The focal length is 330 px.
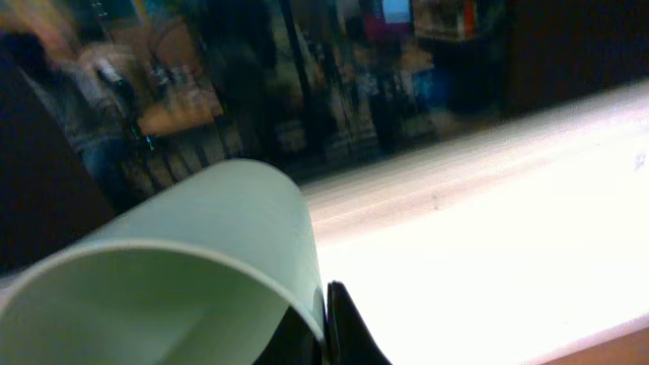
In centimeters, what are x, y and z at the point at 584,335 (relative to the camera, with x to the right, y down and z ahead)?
(41.5, 24.3, 52.1)

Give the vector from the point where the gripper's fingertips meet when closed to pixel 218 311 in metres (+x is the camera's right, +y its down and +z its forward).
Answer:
(-0.042, 0.018, 0.036)

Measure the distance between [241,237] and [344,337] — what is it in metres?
0.03

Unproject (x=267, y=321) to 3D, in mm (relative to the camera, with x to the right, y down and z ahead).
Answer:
(-23, 55, 129)

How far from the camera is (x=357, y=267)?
356 millimetres

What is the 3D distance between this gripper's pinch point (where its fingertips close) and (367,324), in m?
0.34

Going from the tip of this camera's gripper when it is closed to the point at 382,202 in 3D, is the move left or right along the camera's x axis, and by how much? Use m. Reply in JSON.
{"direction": "right", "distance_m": 0.062}

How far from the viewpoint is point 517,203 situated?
36.8 centimetres

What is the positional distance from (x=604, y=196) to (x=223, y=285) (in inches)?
17.95

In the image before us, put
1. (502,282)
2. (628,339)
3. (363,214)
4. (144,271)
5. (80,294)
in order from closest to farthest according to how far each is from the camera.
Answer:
(80,294) < (144,271) < (363,214) < (502,282) < (628,339)

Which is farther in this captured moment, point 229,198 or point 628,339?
point 628,339

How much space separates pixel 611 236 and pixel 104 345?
0.55m

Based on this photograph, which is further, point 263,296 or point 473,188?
point 473,188

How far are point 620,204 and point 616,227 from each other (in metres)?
0.04

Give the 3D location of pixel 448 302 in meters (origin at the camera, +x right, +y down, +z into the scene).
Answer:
(0.155, 0.150, 0.412)

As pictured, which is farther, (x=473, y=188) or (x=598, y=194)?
(x=598, y=194)

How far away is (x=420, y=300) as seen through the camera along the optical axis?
40.0 cm

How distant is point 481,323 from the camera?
447 mm

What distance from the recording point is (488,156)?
371 millimetres

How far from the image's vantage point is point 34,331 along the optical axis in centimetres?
8.1

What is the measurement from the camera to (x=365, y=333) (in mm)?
65

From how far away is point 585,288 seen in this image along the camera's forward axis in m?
0.46

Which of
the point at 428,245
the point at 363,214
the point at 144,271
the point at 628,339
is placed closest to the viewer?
the point at 144,271

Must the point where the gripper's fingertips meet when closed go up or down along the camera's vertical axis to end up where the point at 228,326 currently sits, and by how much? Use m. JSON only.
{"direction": "down", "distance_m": 0.023}

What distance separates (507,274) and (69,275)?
0.45 m

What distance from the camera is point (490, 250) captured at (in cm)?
38.7
